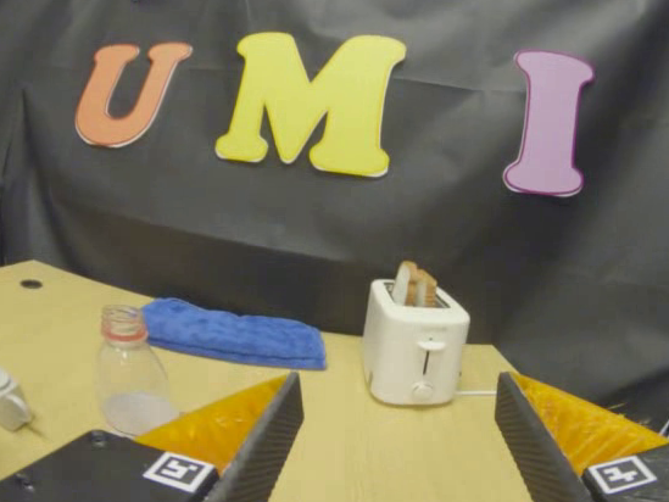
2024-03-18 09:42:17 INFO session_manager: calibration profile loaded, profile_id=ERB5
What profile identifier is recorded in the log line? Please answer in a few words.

ERB5

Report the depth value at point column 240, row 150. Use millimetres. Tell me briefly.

772 mm, roughly.

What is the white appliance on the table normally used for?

Toasting bread

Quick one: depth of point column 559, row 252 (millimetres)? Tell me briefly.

Maybe 645 mm.

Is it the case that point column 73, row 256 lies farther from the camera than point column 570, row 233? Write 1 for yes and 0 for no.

1

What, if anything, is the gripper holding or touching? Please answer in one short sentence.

The gripper is not holding anything between its fingers.

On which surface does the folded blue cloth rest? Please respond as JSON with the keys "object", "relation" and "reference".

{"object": "blue cloth", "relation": "on", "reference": "table"}

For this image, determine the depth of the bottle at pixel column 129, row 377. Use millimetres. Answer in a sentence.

The camera is 228 mm from the bottle at pixel column 129, row 377.

